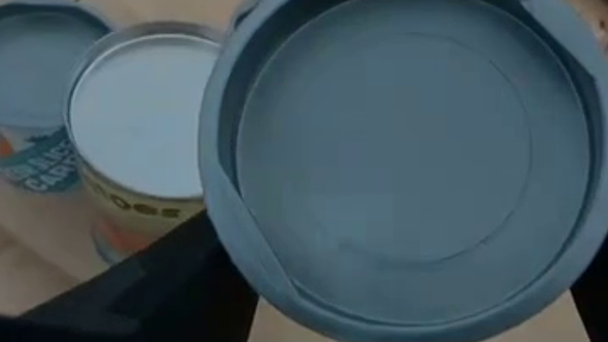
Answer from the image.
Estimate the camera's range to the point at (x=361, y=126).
9.4 cm.

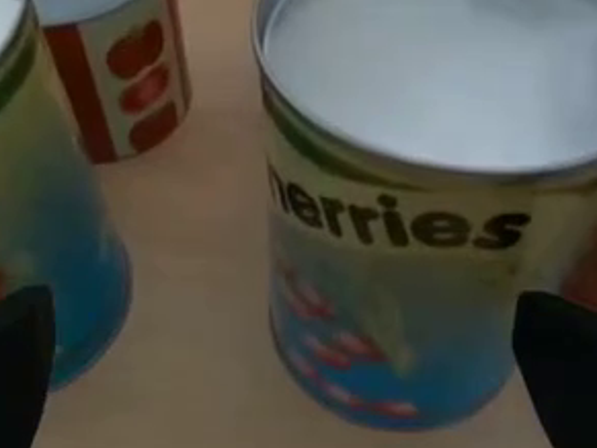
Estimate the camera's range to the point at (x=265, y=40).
11.2 cm.

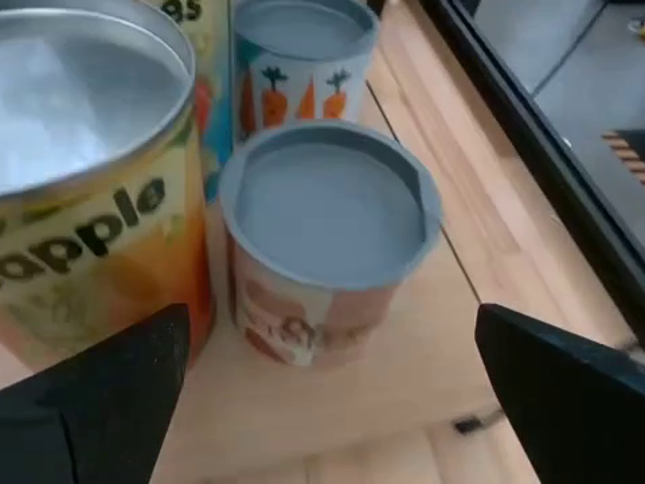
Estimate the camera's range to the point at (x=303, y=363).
15.1 cm.

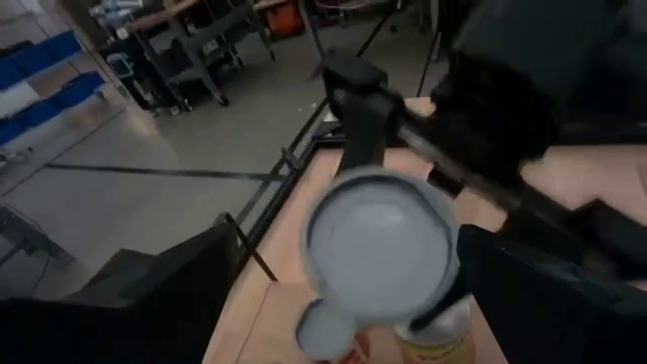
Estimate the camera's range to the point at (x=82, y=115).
470.0 cm.

